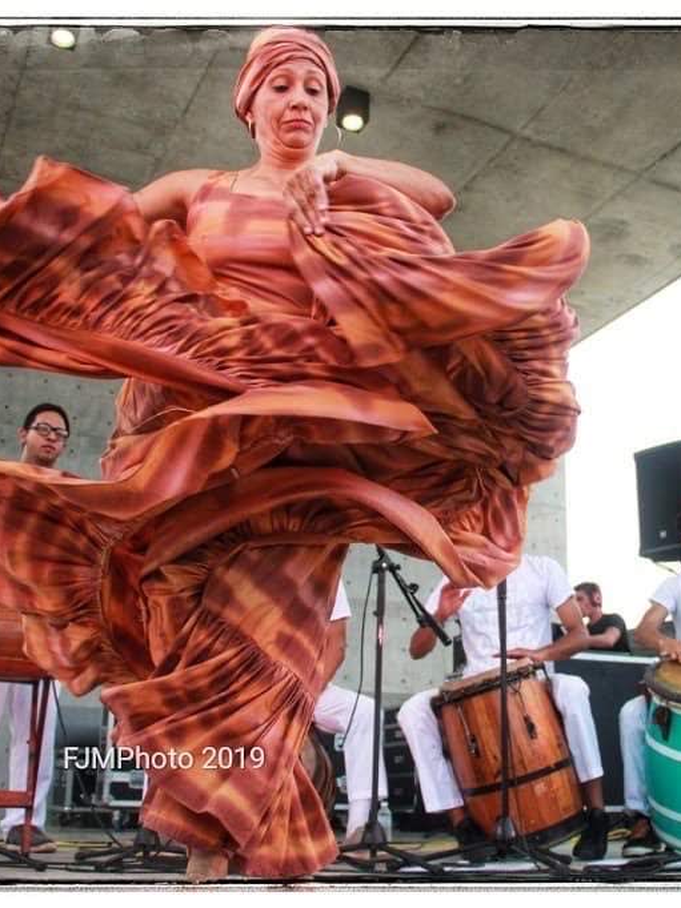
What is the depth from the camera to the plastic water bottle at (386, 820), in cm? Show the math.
Edges: (383, 799), (386, 842)
Real span across the view ≈ 20.1 cm
Span in pixels = √((386 - 383)² + (842 - 799)²) = 43 px
Focal length ≈ 1160 px
Depth = focal length × real span / span in pixels = 1160 × 20.1 / 43 = 542.2 cm
